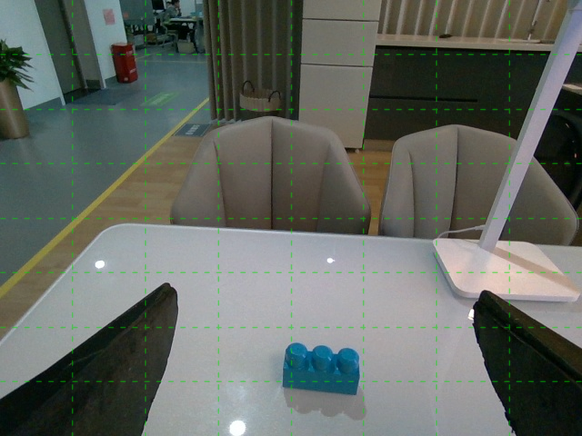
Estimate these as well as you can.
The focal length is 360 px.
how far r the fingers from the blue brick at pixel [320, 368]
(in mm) 377
